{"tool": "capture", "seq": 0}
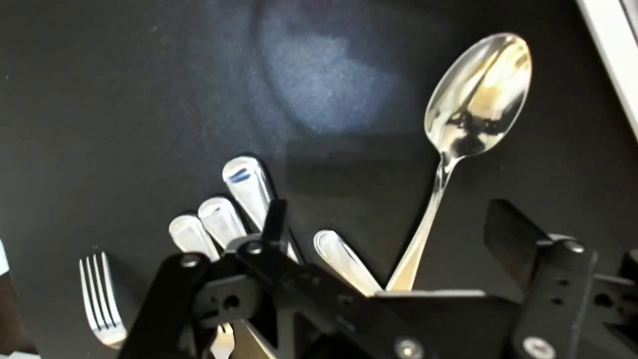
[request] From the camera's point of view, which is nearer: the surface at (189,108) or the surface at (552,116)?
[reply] surface at (552,116)
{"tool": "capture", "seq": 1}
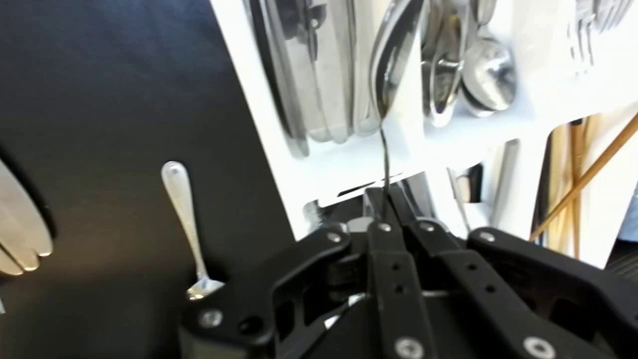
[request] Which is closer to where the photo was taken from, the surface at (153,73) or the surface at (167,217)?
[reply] surface at (153,73)
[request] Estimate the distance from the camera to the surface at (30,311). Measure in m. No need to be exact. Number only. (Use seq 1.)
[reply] 0.31
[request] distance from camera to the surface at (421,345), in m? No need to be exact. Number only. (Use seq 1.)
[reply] 0.07
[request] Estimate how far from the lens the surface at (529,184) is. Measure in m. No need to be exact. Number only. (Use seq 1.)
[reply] 0.29
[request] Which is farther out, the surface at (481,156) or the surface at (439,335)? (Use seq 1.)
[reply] surface at (481,156)
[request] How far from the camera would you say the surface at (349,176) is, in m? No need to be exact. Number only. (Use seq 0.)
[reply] 0.19
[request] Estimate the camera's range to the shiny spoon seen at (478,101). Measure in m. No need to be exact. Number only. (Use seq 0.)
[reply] 0.16
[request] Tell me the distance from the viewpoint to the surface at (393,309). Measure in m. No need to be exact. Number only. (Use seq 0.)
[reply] 0.09
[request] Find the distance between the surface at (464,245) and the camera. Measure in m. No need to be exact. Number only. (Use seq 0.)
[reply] 0.20
